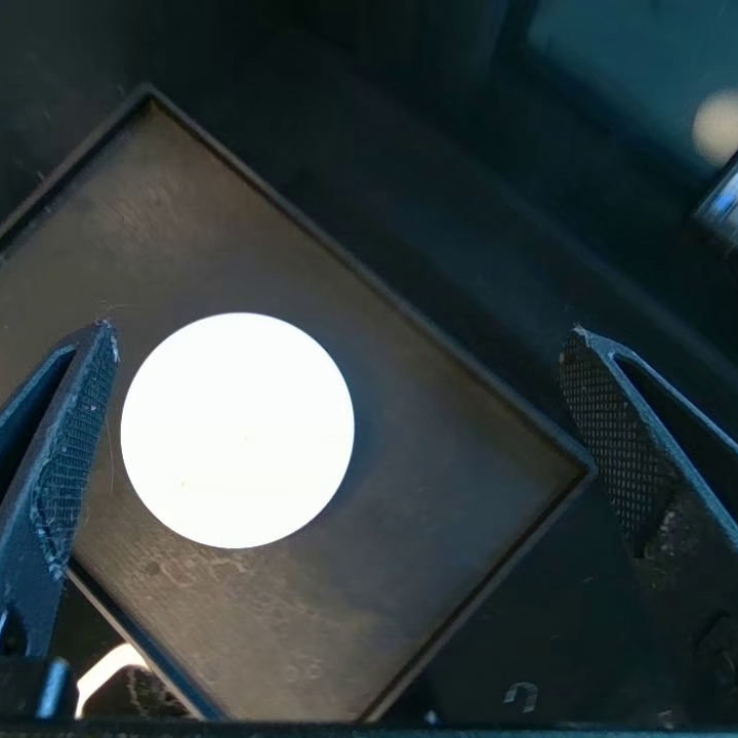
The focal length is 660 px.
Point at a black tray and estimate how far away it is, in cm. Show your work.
Position in the image: (290, 628)
Edges: (81, 587), (365, 268)
Size in the image = √((365 - 81)² + (587 - 268)²) = 427 px
Real size ≈ 25.2 cm
Depth = focal length · real size / size in the image = 660 · 25.2 / 427 = 39.0 cm
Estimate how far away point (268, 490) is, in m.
0.35
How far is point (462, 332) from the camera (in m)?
0.40
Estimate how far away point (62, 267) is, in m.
0.43
